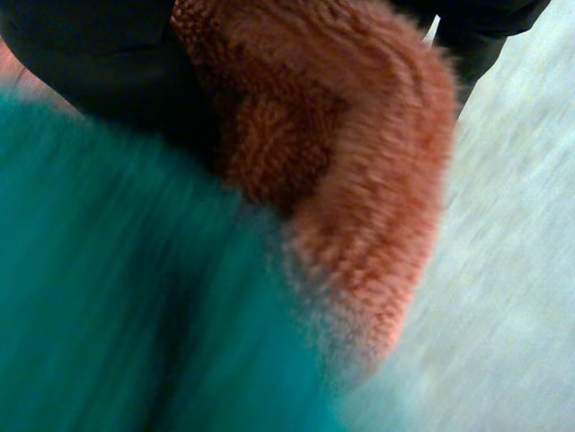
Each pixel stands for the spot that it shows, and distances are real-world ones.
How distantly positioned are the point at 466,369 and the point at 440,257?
0.505ft

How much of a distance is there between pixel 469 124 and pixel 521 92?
87mm

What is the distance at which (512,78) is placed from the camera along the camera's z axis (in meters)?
0.497

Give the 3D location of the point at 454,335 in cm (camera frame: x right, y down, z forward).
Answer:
(23.1, 16.6, 47.9)

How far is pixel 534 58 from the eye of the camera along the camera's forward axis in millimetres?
498

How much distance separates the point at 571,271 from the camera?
18.77 inches

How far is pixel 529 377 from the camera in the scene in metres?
0.471

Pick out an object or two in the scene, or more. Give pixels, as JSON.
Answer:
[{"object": "orange cloth", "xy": [359, 171]}, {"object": "teal cloth", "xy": [135, 287]}]

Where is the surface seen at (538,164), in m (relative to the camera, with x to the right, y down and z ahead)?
(0.354, -0.068, 0.488)

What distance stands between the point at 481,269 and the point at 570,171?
0.608ft

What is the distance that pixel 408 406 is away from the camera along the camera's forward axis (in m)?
0.476

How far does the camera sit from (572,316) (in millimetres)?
473

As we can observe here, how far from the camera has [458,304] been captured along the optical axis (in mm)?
481

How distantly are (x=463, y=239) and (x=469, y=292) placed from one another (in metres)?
0.073

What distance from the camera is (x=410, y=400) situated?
0.477m
